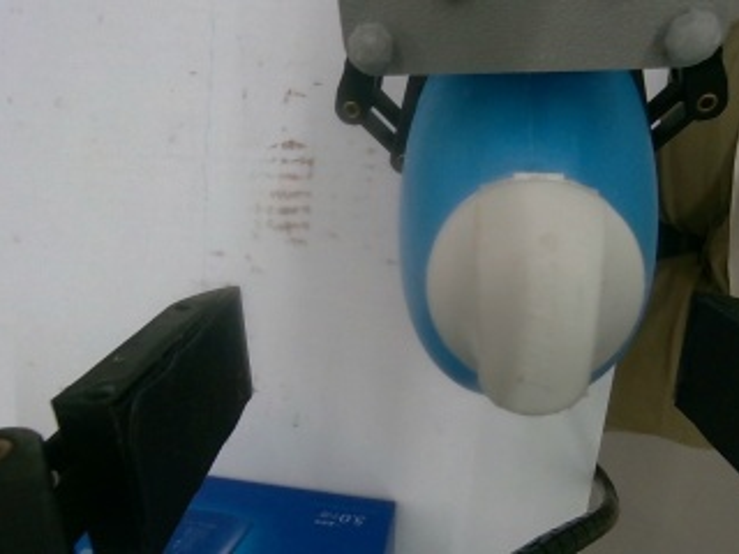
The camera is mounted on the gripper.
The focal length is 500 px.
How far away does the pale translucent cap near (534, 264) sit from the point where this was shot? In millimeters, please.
It's about 64 millimeters away.
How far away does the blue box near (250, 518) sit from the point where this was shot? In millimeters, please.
It's about 353 millimeters away.
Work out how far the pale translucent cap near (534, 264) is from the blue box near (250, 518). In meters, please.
It's about 0.360 meters.
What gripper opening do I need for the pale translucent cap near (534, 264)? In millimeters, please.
About 31 millimeters.
